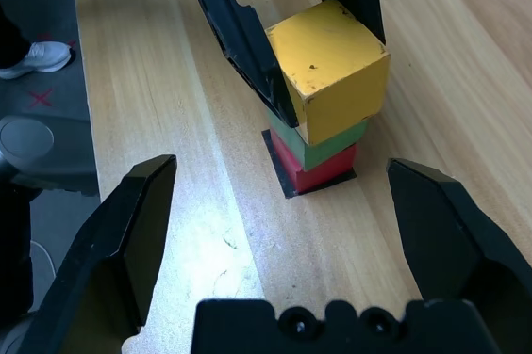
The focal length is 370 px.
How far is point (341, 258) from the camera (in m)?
0.23
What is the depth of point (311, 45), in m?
0.16
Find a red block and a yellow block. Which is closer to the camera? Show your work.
Red block: pixel (318, 172), depth ≈ 22.9 cm
Yellow block: pixel (329, 68), depth ≈ 14.8 cm
Compare the depths: 14.8 < 22.9
Closer to the camera: yellow block
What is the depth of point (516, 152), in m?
0.25
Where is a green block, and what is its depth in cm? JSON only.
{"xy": [329, 149], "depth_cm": 20.4}
